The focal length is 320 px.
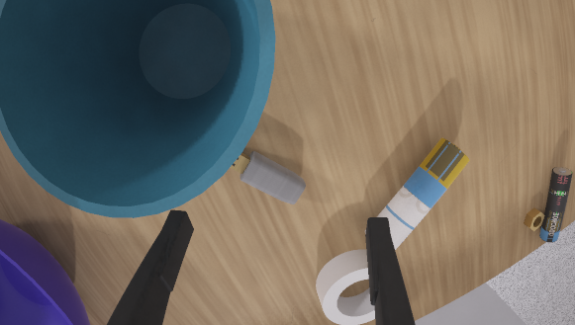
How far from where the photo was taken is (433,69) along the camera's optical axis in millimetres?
156

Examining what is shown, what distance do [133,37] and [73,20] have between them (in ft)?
0.15

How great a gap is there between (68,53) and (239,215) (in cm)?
11.7

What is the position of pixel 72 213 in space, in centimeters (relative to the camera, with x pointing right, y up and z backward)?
(-12.7, -3.0, -15.9)

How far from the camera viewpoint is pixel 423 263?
203mm

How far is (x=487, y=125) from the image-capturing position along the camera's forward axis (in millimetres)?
172

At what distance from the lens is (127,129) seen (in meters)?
0.10

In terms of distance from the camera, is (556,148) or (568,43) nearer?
(568,43)

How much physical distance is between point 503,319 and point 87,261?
0.65m

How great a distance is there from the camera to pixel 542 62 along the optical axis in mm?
162

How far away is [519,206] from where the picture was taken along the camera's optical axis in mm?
201

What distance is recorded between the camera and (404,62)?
15.3cm

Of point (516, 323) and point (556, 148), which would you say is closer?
point (556, 148)

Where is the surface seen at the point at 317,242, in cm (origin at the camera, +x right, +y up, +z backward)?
(1.7, -4.7, -18.4)

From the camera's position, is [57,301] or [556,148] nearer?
[57,301]

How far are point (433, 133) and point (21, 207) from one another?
0.840ft

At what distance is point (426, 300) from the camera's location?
0.22 metres
